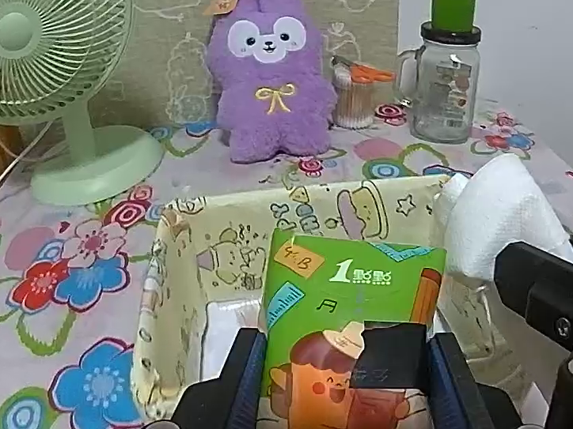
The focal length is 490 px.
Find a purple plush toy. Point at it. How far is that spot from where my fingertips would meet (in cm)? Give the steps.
Where the fingertips would meet: at (341, 343), depth ≈ 13.1 cm
Purple plush toy: at (268, 72), depth ≈ 52.0 cm
Forward = object depth - fingertip depth = 52.0 - 13.1 = 38.9 cm
Right of the fingertips ≈ -8.2 cm
Down from the fingertips ≈ -19.5 cm
Total distance = √(forward² + right² + down²) = √(38.9² + (-8.2)² + (-19.5)²) = 44.3 cm
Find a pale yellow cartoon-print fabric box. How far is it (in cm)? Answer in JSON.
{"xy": [164, 297], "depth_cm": 24.8}
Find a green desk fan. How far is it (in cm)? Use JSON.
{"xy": [21, 36], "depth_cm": 33.0}
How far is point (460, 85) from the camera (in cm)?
54.8
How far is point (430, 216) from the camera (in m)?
0.339
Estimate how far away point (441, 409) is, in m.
0.094
